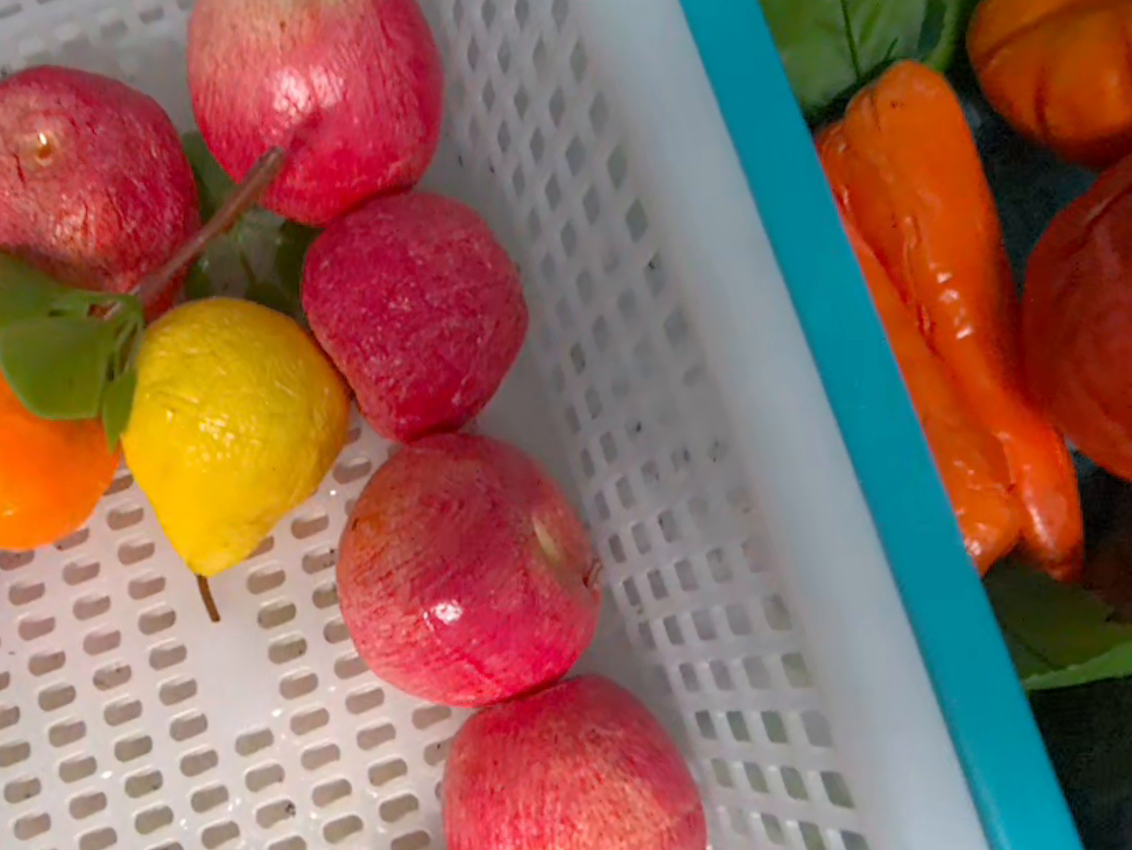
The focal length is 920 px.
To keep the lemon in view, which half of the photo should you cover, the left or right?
Right
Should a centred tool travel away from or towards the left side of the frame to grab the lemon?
Towards
